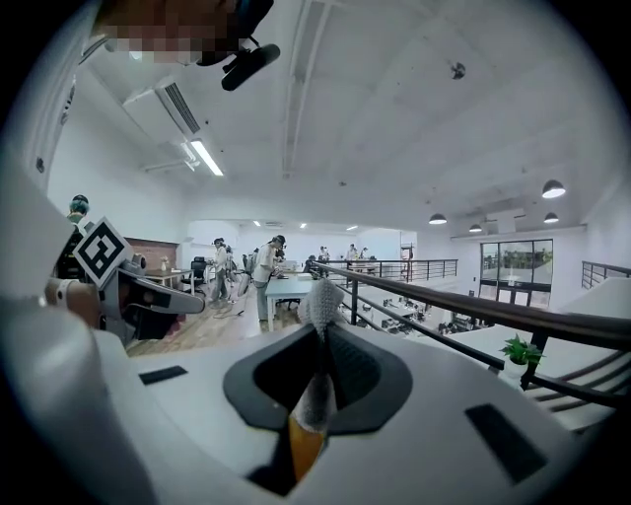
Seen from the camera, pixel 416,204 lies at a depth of 4.05 metres.
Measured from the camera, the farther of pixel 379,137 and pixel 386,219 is pixel 386,219.
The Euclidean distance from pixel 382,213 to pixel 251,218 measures 3.58 metres.
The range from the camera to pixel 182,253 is 3.36 metres.
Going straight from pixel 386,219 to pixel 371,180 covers 1.18 metres.
